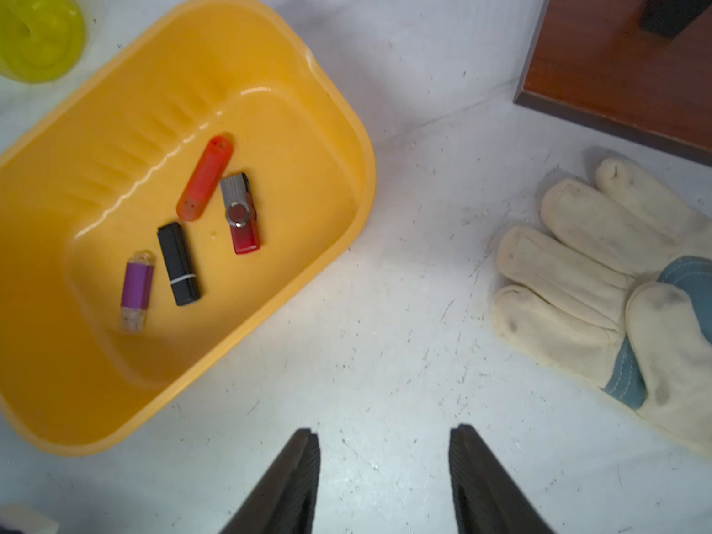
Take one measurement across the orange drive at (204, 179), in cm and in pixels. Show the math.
True size ≈ 6.8 cm
Edge pixels: (184, 220), (227, 134)
Apparent size = √((227 - 184)² + (220 - 134)²) = 96 px
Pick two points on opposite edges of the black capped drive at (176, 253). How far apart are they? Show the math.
True size ≈ 5.7 cm
Edge pixels: (168, 223), (190, 303)
Apparent size = √((190 - 168)² + (303 - 223)²) = 83 px
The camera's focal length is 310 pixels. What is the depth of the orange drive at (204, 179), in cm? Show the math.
Distance from the camera = focal length · true size / apparent size = 310 · 6.8 / 96 = 22.0 cm
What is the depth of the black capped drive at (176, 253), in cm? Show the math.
Distance from the camera = focal length · true size / apparent size = 310 · 5.7 / 83 = 21.3 cm
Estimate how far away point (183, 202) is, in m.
0.23
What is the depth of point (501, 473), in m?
0.07
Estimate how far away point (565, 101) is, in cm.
21.3
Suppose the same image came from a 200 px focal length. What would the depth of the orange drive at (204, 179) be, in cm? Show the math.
Distance from the camera = focal length · true size / apparent size = 200 · 6.8 / 96 = 14.2 cm
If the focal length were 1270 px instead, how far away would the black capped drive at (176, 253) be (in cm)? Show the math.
Distance from the camera = focal length · true size / apparent size = 1270 · 5.7 / 83 = 87.2 cm
